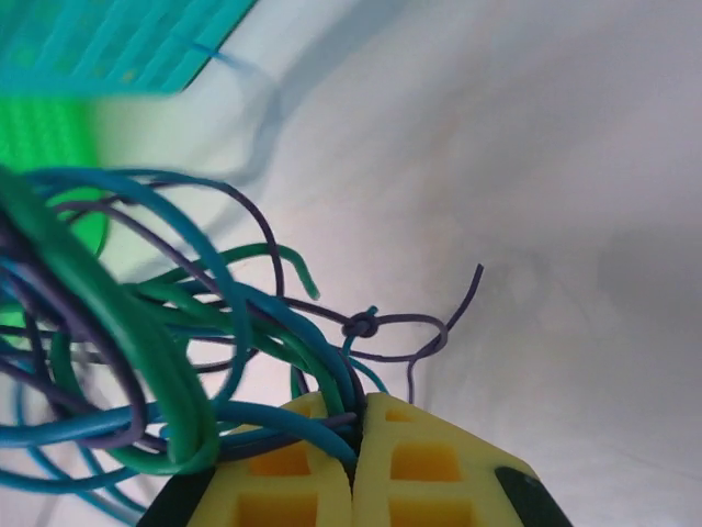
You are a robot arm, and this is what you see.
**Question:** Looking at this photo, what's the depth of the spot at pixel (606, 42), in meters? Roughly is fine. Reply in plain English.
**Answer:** The spot at pixel (606, 42) lies at roughly 0.11 meters from the camera.

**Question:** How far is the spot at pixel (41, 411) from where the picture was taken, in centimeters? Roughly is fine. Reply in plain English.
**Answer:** Measured from the camera, the spot at pixel (41, 411) is 31 centimeters away.

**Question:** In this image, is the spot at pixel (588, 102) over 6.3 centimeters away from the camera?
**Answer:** Yes.

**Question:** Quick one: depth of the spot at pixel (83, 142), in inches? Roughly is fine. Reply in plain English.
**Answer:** Relative to the camera, the spot at pixel (83, 142) sits at a depth of 10 inches.

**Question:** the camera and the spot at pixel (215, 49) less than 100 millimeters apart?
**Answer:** No.

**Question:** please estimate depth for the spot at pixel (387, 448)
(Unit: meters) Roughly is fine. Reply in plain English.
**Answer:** Along the camera's viewing axis, the spot at pixel (387, 448) is 0.07 meters out.

